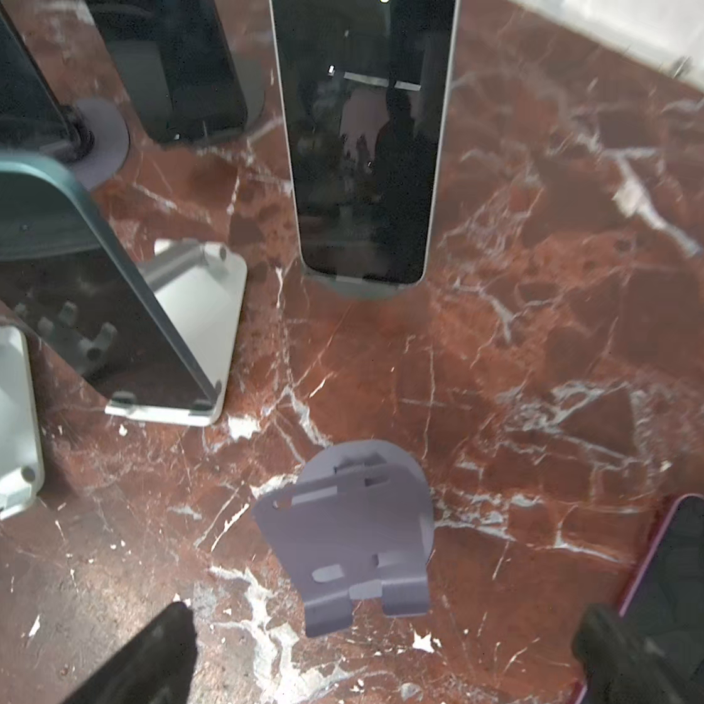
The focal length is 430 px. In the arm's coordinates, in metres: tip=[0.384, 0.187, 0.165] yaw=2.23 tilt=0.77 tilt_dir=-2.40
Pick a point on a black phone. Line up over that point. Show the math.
Black phone: at (365, 56)
Going straight down, the gripper lands at: (394, 572)
Offset right in the picture ≈ -0.005 m
Offset up in the picture ≈ 0.185 m
Picture right, in the arm's axes = (cos(yaw), sin(yaw)) = (cos(2.23), sin(2.23)) = (-0.612, 0.790)
Picture up, in the arm's axes = (-sin(yaw), cos(yaw)) = (-0.790, -0.612)
Move = offset right × picture right + offset up × picture up = -0.005 × (-0.612, 0.790) + 0.185 × (-0.790, -0.612) = (-0.143, -0.117) m
Goal = tip + move = (0.384, 0.187) + (-0.143, -0.117) = (0.241, 0.070) m
Distance to move = √((-0.143)² + (-0.117)²) = 0.185 m
Lined up already (within 0.02 m)? 0.185 ≥ 0.02, so no
